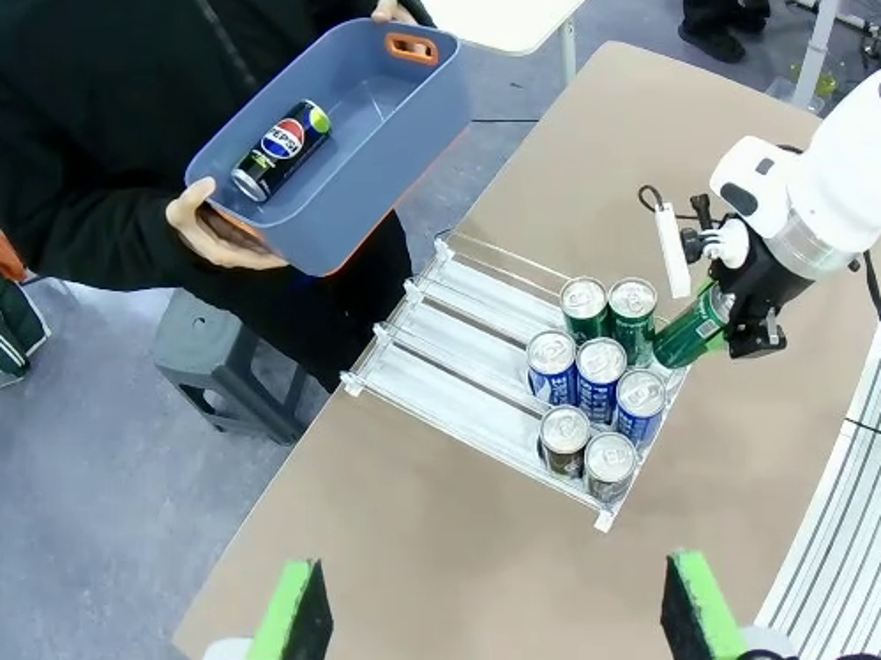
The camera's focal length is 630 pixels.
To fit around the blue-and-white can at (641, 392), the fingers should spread 4.8 centimeters.
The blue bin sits 58.6 centimeters from the camera.
